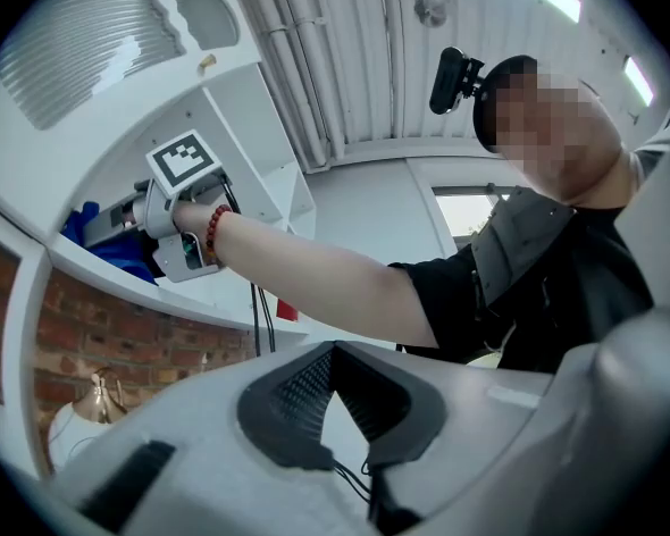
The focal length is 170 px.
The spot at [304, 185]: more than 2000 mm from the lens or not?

No.

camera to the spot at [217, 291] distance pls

About 449 mm.

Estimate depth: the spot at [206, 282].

About 457 mm.

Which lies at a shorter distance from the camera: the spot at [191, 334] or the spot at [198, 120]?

The spot at [198, 120].

